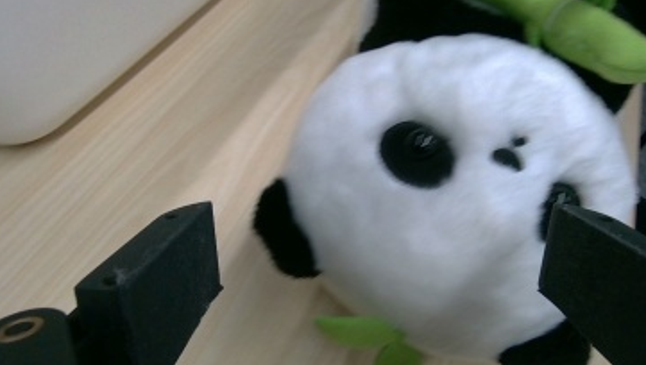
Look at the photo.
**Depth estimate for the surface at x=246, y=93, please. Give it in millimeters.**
roughly 262 mm

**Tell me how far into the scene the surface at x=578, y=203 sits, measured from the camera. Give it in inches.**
roughly 4.8 in

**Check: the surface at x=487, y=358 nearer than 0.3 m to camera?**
yes

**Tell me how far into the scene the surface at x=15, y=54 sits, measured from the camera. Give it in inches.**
roughly 7.7 in

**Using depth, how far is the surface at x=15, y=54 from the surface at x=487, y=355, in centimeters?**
roughly 24.6 cm

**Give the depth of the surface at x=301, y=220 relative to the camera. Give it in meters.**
roughly 0.138 m

